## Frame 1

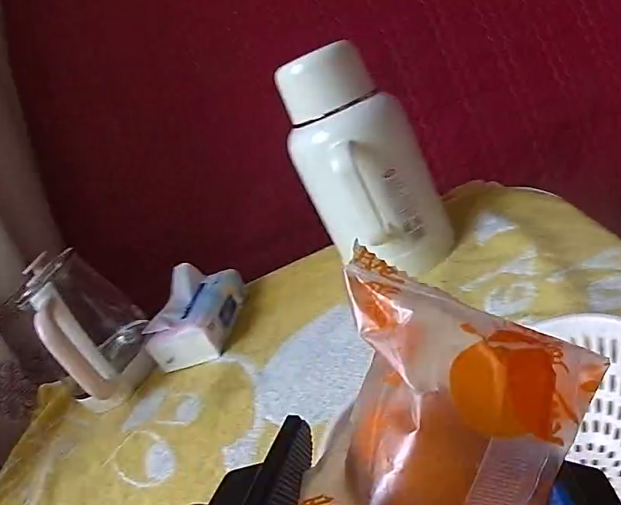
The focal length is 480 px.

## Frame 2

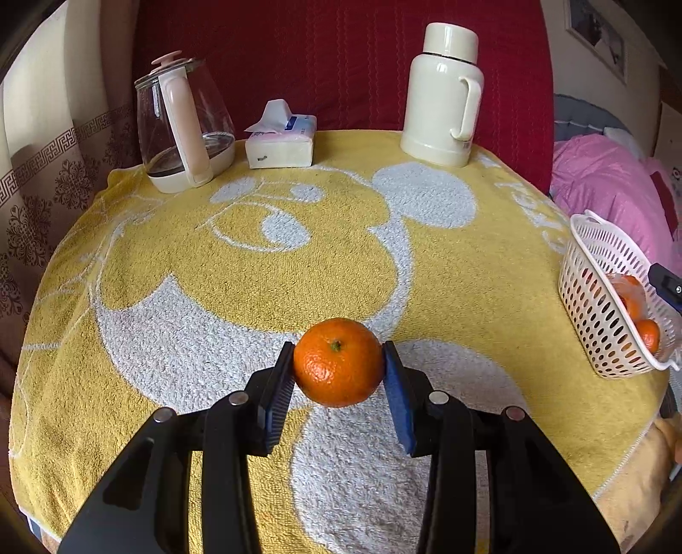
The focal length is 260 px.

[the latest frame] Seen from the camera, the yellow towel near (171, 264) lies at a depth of 0.21 meters.
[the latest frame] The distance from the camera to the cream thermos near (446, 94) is 0.28 meters.
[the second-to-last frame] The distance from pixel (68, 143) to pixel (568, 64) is 1.21 meters.
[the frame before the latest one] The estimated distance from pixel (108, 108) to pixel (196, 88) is 0.26 meters.
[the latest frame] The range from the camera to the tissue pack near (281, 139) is 0.31 meters.
